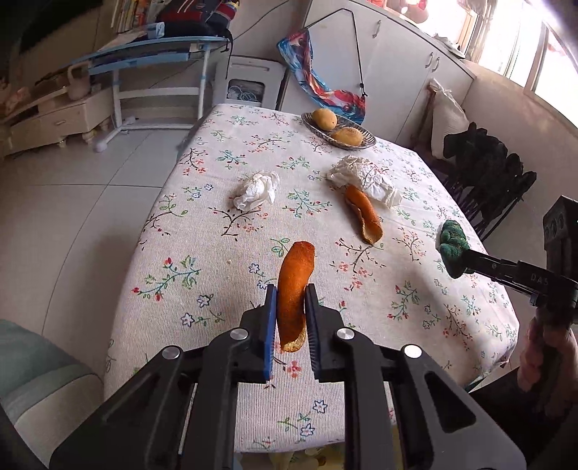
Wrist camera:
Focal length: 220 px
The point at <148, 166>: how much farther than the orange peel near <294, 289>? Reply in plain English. The depth of the point at <148, 166> exceeds that of the orange peel near <294, 289> by 76.0 cm.
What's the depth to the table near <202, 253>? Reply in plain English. The picture puts the table near <202, 253> at a depth of 16.6 cm.
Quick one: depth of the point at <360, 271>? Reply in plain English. Measured from the camera, the point at <360, 271> is 19.5 cm away.
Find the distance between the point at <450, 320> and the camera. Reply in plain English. The z-distance from the camera to the point at <450, 320> is 17.7 cm.
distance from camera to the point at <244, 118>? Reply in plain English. From the lens, the point at <244, 118> is about 35.5 cm away.
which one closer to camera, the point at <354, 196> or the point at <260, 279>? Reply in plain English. Weighing the point at <354, 196> against the point at <260, 279> for camera distance, the nearer is the point at <260, 279>.
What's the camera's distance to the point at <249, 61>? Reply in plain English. Relative to the camera, the point at <249, 61> sits at a depth of 88.2 cm.
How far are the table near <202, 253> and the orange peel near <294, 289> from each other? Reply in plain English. The vector from the table near <202, 253> to the orange peel near <294, 289> has a length of 8.7 cm.
